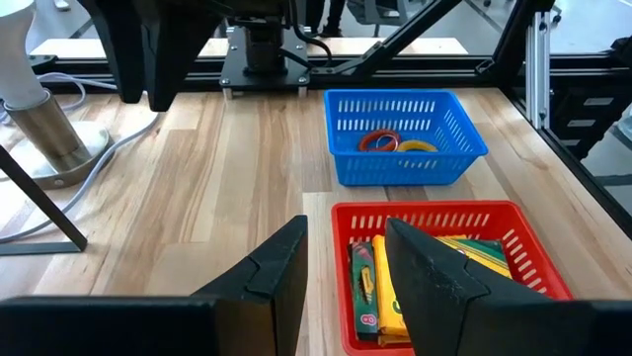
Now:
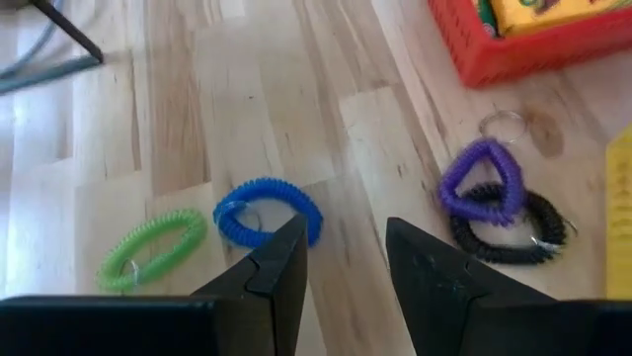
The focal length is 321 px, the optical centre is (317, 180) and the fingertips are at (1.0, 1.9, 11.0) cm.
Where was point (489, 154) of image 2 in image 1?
out of view
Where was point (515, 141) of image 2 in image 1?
out of view
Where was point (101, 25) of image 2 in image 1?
[97, 221]
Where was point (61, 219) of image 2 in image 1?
out of view
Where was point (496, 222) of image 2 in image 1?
out of view
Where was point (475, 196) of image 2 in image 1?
out of view
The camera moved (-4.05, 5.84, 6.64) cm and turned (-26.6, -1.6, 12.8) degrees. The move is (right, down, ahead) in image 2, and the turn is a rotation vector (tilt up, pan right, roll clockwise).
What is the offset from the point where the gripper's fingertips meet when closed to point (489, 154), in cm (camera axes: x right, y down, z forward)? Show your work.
In image 1: out of view, so can't triangulate
Estimated depth ≈ 17.7 cm
Right of the camera = (x − centre x) × depth / focal length = (489 − 317) × 17.7 / 321 = 9.5 cm
Down from the camera = (y − centre y) × depth / focal length = (154 − 180) × 17.7 / 321 = -1.4 cm
From the fingertips = (right, down, depth) − fingertips = (9.5, -1.4, 17.7) − (1.0, 1.9, 11.0) = (8.5, -3.3, 6.7) cm
Is that point where the fingertips would close? no
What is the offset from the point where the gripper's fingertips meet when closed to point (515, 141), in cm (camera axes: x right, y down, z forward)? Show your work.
In image 1: out of view, so can't triangulate
Estimated depth ≈ 18.6 cm
Right of the camera = (x − centre x) × depth / focal length = (515 − 317) × 18.6 / 321 = 11.5 cm
Down from the camera = (y − centre y) × depth / focal length = (141 − 180) × 18.6 / 321 = -2.3 cm
From the fingertips = (right, down, depth) − fingertips = (11.5, -2.3, 18.6) − (1.0, 1.9, 11.0) = (10.5, -4.2, 7.6) cm
Is that point where the fingertips would close? no
